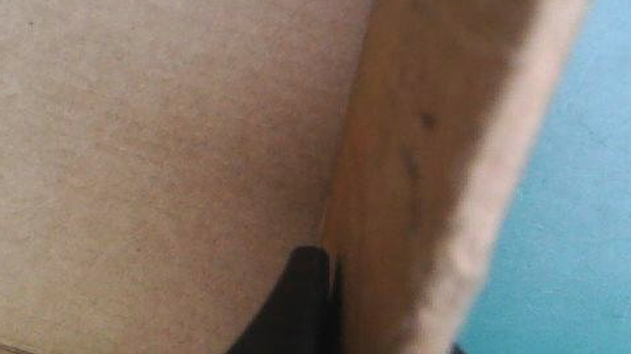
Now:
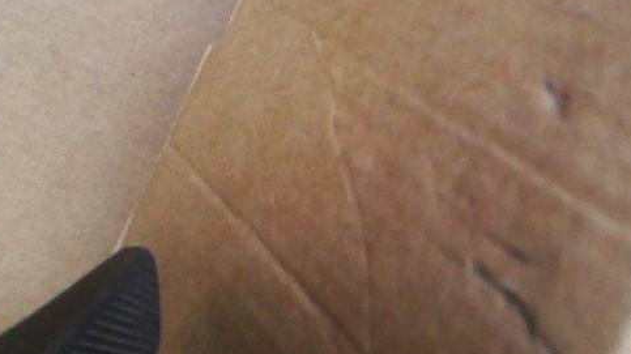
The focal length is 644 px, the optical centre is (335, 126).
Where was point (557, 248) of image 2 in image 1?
moved
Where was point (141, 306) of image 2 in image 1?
on the gripper
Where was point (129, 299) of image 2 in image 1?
on the gripper
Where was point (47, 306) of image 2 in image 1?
on the gripper
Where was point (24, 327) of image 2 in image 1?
on the gripper
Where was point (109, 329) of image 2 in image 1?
on the gripper
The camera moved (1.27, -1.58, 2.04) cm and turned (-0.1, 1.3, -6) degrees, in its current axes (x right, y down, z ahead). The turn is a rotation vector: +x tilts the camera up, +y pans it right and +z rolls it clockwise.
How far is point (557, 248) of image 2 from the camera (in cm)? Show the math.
Match in image 1: it moved, so can't triangulate
Depth ≈ 7.5 cm
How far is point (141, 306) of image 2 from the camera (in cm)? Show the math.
Match in image 1: it moves with the camera, so can't triangulate
Depth ≈ 11.1 cm
